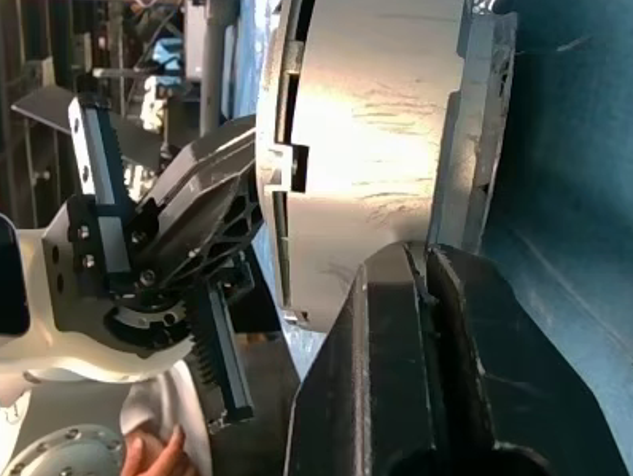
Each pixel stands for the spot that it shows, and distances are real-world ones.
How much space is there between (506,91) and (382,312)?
0.06m

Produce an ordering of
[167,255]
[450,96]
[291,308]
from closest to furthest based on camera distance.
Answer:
[450,96], [291,308], [167,255]

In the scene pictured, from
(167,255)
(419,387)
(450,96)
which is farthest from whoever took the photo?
(167,255)

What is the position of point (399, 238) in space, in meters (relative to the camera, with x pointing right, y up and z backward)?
(0.014, 0.000, -0.104)

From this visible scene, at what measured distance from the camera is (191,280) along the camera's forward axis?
7.71 inches

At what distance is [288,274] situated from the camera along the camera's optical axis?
0.12 m

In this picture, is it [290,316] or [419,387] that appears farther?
[290,316]

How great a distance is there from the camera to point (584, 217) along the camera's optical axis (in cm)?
11.9

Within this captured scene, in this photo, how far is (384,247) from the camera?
9.6 cm

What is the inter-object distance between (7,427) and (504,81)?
9.40 inches

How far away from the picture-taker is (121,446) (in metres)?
0.29

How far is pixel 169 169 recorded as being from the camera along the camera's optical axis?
0.18 m

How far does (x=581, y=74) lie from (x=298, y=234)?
0.06 metres

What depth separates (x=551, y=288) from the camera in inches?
5.12

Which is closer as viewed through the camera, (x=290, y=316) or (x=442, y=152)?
(x=442, y=152)

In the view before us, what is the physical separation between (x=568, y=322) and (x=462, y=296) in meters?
0.06

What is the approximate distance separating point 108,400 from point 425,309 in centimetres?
22.4

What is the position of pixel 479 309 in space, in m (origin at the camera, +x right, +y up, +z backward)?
(0.019, -0.008, -0.074)

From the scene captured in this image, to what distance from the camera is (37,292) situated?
197 millimetres

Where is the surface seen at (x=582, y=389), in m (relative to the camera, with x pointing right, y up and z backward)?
(0.028, -0.016, -0.065)

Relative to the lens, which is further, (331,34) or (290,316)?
(290,316)

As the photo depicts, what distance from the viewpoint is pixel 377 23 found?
0.333 feet

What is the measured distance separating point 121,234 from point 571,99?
0.13 m
